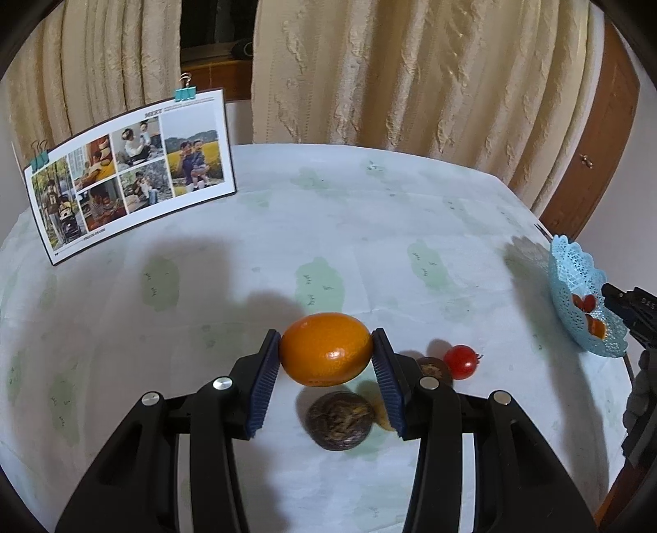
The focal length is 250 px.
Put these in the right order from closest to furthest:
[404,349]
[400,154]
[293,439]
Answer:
1. [293,439]
2. [404,349]
3. [400,154]

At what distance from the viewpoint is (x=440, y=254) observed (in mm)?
273

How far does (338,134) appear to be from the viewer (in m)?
0.52

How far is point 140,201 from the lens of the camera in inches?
9.33

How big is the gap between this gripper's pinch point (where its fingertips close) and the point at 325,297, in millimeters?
88

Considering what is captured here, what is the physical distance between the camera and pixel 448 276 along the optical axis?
0.825 ft

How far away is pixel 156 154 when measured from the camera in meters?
0.22

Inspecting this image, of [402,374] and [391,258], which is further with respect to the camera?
[391,258]

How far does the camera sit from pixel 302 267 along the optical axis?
0.773ft

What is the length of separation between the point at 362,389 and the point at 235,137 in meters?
0.67

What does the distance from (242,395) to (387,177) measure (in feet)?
1.24

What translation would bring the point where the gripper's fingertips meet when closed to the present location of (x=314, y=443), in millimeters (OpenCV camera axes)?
(-8, 78, 7)

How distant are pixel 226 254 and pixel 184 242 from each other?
0.181 ft

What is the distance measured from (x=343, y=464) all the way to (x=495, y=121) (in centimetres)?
89.5

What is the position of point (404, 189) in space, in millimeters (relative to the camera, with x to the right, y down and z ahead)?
(119, -124, 360)

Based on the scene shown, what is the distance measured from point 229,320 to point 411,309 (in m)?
0.16

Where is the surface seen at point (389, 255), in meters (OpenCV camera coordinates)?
(0.066, -0.016, 0.260)

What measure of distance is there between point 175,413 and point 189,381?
11.0 cm

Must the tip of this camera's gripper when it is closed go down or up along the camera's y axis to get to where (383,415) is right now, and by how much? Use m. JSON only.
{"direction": "down", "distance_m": 0.057}

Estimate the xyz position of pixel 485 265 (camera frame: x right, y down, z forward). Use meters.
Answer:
(0.200, -0.007, 0.274)

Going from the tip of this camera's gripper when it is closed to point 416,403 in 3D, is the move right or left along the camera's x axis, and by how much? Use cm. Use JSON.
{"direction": "right", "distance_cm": 2.8}

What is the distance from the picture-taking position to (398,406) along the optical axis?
0.226ft

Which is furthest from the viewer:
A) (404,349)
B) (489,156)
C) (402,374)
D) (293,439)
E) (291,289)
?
(489,156)

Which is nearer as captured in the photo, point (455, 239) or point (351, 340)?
point (351, 340)

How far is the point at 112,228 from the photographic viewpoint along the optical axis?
227mm

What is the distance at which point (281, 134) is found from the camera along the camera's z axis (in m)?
0.57

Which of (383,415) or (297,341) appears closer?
(297,341)
